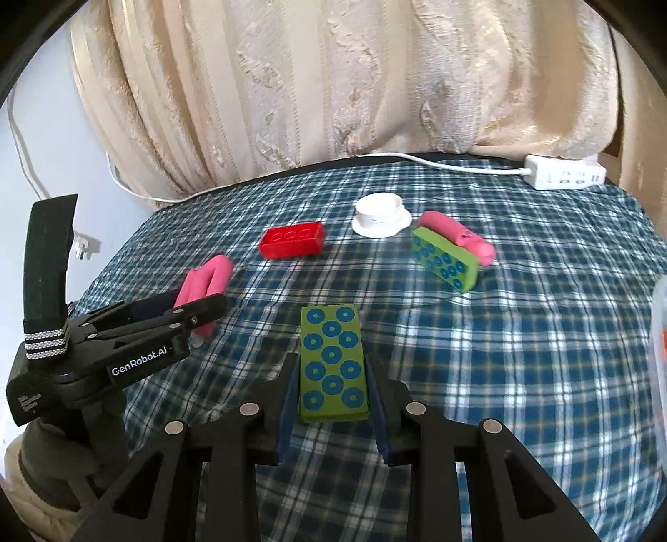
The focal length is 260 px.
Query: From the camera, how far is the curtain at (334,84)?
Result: 322 mm.
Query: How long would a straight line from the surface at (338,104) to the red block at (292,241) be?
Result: 289 mm.
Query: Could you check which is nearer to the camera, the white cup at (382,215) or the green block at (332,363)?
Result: The green block.
